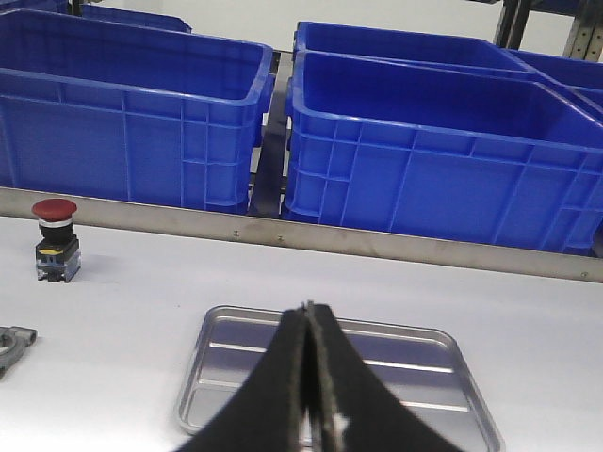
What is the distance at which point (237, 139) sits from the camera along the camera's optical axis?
21.48 inches

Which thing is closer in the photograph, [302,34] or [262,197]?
[262,197]

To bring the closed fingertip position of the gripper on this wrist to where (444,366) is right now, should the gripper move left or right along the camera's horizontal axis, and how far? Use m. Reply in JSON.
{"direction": "right", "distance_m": 0.128}

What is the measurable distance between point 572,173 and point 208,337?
45.6 cm

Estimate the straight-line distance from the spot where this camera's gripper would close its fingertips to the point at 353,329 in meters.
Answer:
0.35

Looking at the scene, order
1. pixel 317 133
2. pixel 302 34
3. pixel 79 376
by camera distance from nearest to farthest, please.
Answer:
1. pixel 79 376
2. pixel 317 133
3. pixel 302 34

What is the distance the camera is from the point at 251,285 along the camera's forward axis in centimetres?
50.6

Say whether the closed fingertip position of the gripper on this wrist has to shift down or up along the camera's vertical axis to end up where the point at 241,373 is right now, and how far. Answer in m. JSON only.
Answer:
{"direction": "down", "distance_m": 0.097}

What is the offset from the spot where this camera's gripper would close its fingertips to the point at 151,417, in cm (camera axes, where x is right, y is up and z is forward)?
(-10.8, -11.2, 21.5)

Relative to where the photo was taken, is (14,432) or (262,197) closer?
(14,432)

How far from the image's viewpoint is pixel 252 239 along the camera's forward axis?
600 millimetres

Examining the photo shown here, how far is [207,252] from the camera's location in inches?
22.04

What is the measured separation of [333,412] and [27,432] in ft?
1.05

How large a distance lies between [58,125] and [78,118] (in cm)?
2.7

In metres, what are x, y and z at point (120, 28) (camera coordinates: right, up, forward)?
(-0.295, 0.308, 0.773)

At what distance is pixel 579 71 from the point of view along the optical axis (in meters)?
1.08

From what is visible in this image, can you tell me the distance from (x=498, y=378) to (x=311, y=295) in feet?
0.64

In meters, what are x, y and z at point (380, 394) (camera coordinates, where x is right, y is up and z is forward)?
(0.013, -0.029, 0.076)

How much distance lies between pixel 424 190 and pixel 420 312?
0.15m

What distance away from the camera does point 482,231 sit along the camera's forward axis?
0.60m

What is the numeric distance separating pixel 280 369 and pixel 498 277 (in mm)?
574

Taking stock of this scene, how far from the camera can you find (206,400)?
0.35 metres

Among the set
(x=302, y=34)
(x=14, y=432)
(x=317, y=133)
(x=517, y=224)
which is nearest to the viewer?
(x=14, y=432)

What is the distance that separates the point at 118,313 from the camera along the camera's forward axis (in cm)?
43.4

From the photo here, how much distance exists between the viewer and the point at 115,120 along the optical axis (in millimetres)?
533

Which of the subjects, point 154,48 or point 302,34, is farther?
point 302,34

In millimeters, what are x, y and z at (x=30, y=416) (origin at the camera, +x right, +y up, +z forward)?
(-183, -138, 320)
